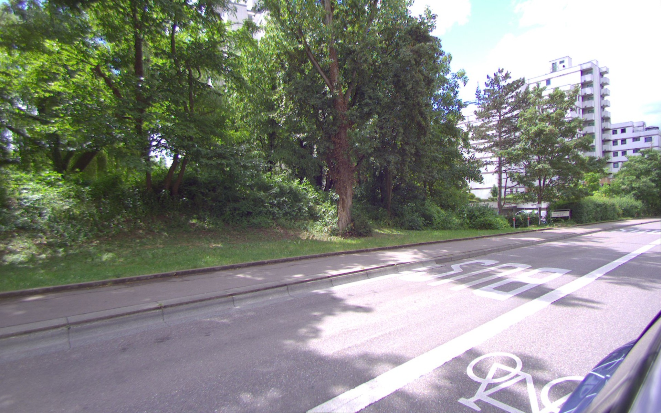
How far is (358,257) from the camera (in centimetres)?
858

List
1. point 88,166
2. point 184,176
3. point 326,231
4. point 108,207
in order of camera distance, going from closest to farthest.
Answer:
point 108,207, point 326,231, point 184,176, point 88,166

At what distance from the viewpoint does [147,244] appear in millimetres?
9959

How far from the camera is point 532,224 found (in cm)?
2053

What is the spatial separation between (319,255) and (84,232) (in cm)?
689

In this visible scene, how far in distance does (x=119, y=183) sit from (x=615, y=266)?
52.9 feet

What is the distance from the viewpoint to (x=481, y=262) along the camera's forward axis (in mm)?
8904

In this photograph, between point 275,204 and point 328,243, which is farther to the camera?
point 275,204

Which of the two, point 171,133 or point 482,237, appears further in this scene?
point 482,237

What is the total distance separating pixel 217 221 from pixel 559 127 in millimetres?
22116

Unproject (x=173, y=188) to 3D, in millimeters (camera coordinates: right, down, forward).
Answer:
(-6151, -544, 13801)

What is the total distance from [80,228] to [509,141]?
101ft

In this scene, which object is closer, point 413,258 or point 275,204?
point 413,258

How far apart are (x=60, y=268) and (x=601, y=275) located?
11.3 m

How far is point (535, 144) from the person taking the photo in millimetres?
23713

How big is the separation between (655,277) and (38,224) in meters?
15.1

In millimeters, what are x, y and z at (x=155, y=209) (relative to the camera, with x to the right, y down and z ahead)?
(-6142, 226, 12285)

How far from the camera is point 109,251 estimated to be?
30.2 ft

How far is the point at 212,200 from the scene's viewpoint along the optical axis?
14.2 m

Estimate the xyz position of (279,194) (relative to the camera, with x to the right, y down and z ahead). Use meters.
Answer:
(-2.06, -0.35, 15.22)

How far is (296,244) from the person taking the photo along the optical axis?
10.3 m

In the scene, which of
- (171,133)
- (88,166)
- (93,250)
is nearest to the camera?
(93,250)

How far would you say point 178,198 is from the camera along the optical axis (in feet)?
45.3
